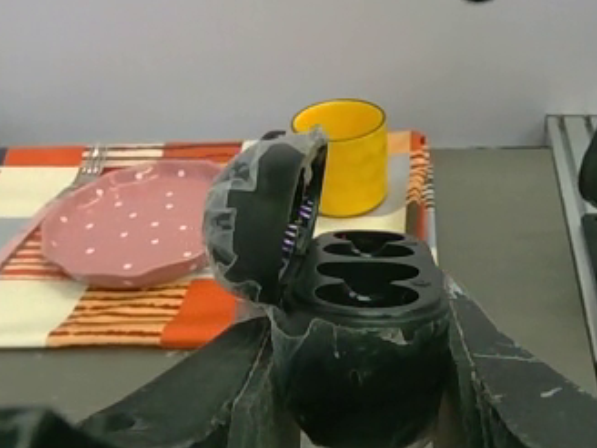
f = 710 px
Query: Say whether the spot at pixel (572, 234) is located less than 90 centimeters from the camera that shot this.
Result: Yes
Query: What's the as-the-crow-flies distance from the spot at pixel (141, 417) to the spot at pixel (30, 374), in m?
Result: Estimated: 0.520 meters.
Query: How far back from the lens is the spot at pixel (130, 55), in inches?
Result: Estimated at 34.3 inches.
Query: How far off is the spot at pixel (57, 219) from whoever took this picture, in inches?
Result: Around 28.2 inches.
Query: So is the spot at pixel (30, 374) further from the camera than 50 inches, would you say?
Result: No
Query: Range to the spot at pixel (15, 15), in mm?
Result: I'd say 873 millimeters.
